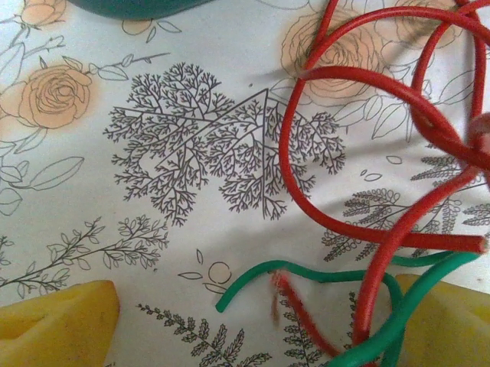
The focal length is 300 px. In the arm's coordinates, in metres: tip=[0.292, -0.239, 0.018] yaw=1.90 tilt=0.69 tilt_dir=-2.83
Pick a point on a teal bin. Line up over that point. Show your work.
Teal bin: at (147, 13)
Where the gripper would land: (253, 292)
Error right in the picture: about -0.038 m
Error up in the picture: about 0.097 m
Picture right, in the arm's axes = (cos(yaw), sin(yaw)) = (cos(1.90), sin(1.90)) = (-0.323, 0.946)
Picture up, in the arm's axes = (-sin(yaw), cos(yaw)) = (-0.946, -0.323)
Move = error right * picture right + error up * picture up = -0.038 * (-0.323, 0.946) + 0.097 * (-0.946, -0.323) = (-0.079, -0.067) m
Target = tip + move = (0.292, -0.239) + (-0.079, -0.067) = (0.213, -0.306) m
Distance to move = sqrt((-0.079)^2 + (-0.067)^2) = 0.104 m
Lined up before moving (within 0.02 m)? 0.104 >= 0.02, so no
